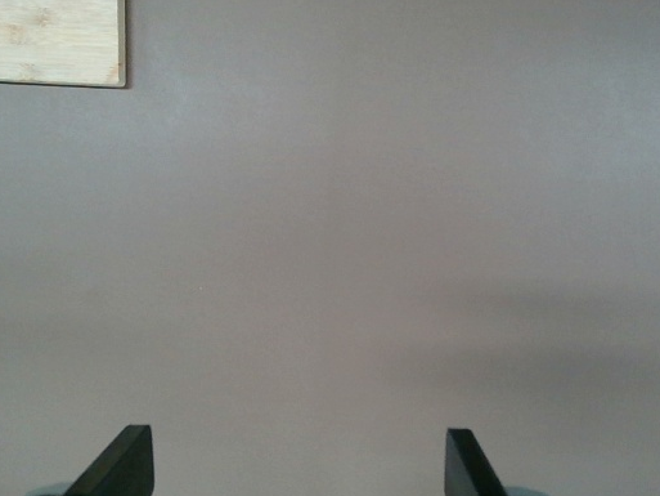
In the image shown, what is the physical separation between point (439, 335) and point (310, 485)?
0.248m

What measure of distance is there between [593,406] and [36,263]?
679 millimetres

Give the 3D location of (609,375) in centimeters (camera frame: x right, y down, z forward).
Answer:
(32.7, 14.9, 57.1)

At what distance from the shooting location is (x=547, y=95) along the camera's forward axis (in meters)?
0.527

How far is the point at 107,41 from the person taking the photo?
1.745 feet

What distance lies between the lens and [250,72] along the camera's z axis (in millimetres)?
540

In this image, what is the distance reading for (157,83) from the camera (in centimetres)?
54.7

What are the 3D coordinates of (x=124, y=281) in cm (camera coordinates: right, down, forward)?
(-24.1, 3.9, 58.5)

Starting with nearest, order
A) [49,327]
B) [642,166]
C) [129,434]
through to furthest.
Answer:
[129,434], [642,166], [49,327]

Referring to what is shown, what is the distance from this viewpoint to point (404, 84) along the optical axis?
1.751ft

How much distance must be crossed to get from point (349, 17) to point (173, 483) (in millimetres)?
591

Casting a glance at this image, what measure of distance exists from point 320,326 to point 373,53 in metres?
0.307

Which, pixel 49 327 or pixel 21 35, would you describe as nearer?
pixel 21 35

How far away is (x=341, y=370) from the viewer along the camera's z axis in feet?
1.927

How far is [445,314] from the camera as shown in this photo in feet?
1.871

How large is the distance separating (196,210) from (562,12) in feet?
1.462

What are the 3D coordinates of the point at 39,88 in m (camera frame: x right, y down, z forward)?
(-0.322, -0.177, 0.555)

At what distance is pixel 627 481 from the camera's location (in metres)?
0.589

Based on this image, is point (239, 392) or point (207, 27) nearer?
point (207, 27)

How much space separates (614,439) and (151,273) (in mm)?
584

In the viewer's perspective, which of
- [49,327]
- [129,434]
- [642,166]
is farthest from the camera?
[49,327]

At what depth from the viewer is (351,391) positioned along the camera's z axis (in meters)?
0.591

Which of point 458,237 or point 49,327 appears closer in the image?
point 458,237
